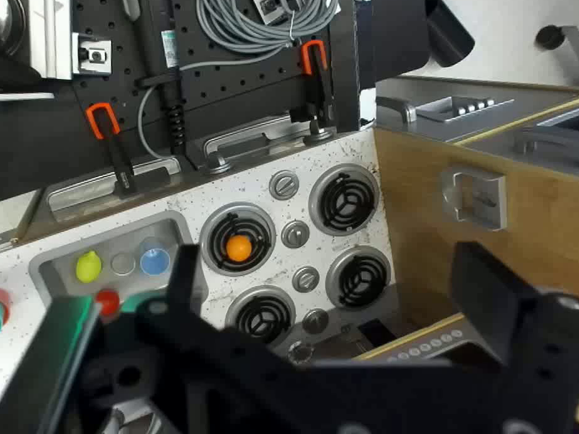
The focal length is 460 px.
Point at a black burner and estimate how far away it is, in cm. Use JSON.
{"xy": [347, 196], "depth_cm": 81.8}
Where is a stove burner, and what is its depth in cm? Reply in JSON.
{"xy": [263, 316], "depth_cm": 85.5}
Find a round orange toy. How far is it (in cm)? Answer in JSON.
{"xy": [238, 247], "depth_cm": 78.6}
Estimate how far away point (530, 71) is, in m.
1.530
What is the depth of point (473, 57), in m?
1.456
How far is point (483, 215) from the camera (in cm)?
58.7
